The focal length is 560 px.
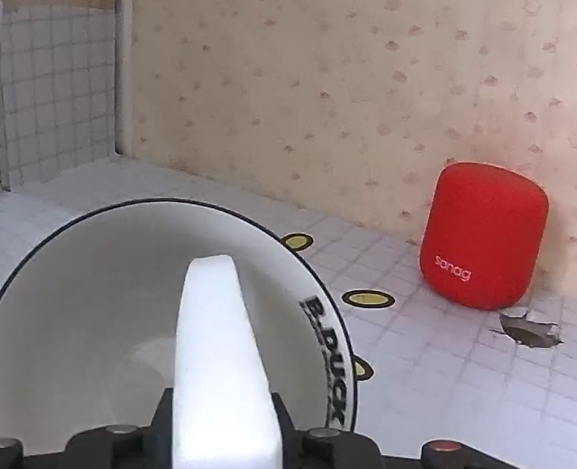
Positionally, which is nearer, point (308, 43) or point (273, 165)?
point (308, 43)

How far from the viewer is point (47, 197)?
42.4 centimetres

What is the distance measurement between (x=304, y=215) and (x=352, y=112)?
9.1 cm

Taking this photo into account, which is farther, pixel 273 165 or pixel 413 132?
pixel 273 165

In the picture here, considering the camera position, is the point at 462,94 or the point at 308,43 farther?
the point at 308,43

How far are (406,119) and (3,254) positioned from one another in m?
0.296

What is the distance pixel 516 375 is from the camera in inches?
10.94

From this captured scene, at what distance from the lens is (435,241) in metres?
0.342

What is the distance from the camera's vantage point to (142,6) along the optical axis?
0.465 metres

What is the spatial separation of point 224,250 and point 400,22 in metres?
0.274

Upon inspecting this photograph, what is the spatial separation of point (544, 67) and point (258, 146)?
0.240 m

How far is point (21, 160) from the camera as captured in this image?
0.432 m

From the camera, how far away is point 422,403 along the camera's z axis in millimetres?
250

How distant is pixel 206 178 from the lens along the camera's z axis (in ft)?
1.636

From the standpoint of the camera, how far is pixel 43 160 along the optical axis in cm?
45.4

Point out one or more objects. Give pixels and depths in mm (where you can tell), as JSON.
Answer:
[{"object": "bowl", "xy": [80, 323], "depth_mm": 155}, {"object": "white sponge", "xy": [222, 398]}, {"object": "red speaker", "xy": [484, 244], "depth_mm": 320}]

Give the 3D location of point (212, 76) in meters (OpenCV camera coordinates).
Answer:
(-0.063, -0.136, 0.459)

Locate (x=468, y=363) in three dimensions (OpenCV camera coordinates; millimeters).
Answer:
(99, 68, 284)
